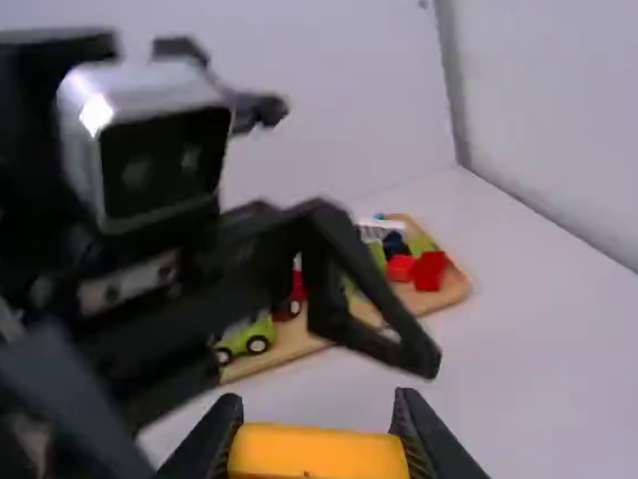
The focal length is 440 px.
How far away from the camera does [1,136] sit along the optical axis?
132 millimetres

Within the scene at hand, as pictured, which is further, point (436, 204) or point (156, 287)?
point (436, 204)

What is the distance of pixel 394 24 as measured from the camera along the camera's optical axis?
0.772 m

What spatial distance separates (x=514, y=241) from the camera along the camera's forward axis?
61.9cm

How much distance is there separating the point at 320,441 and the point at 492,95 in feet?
2.541

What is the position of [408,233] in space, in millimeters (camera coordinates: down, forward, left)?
(-8, 693, -141)

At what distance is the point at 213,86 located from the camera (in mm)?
131

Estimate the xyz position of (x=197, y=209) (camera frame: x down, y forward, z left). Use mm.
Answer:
(-11, 157, 43)

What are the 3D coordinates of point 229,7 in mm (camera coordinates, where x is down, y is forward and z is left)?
(-375, 719, 145)

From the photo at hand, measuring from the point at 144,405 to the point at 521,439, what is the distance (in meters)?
0.335

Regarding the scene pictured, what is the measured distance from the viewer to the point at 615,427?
1.162ft

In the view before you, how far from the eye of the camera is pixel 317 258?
19.0 cm

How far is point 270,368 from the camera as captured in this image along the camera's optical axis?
53.2cm

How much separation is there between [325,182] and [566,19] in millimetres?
471

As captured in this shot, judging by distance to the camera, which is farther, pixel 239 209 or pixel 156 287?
pixel 239 209

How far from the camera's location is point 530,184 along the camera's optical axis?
0.705m

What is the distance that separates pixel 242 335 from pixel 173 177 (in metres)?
0.438

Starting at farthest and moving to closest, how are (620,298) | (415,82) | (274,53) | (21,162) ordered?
(415,82) → (274,53) → (620,298) → (21,162)

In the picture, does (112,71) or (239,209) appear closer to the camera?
(112,71)

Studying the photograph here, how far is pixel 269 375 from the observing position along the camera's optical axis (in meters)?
0.521

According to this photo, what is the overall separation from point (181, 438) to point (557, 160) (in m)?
0.608

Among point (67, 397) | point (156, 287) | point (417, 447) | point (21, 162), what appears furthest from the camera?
point (156, 287)

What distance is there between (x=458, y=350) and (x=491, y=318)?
6.3cm
